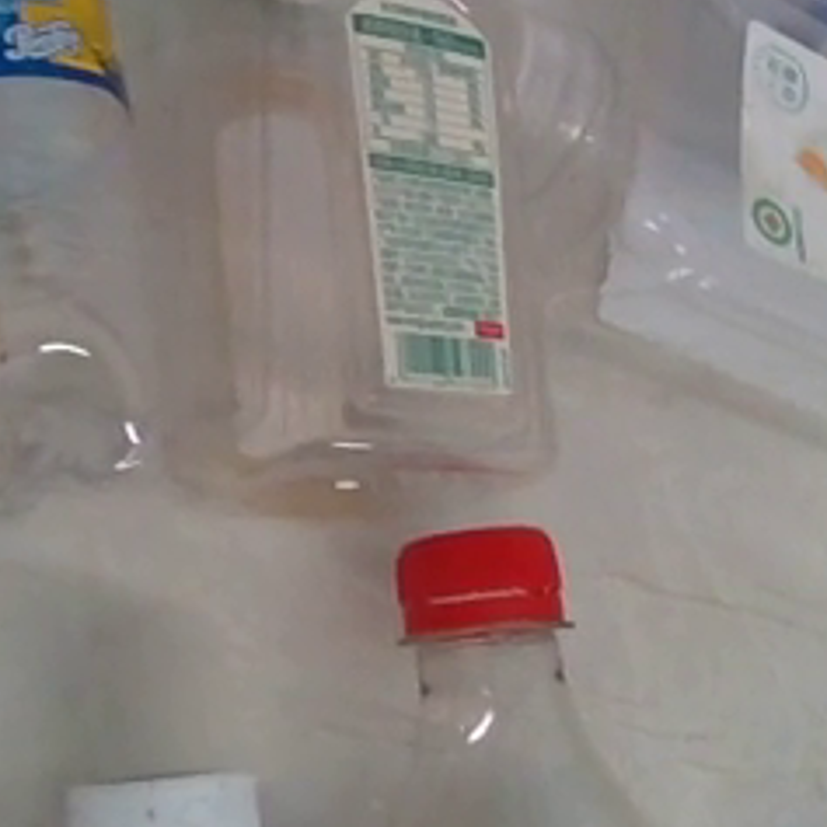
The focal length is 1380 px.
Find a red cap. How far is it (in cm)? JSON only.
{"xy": [479, 580], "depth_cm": 24.0}
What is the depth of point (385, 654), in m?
0.27
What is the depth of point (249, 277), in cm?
26.0
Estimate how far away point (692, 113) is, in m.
0.29
